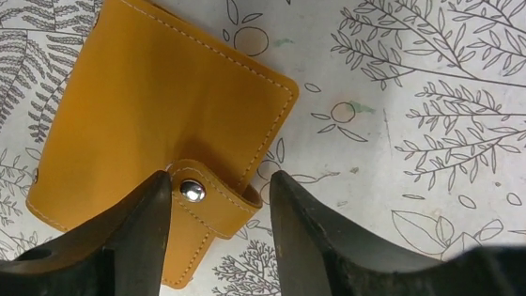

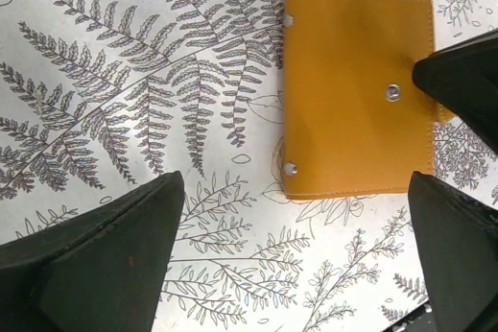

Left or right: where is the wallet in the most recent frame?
right
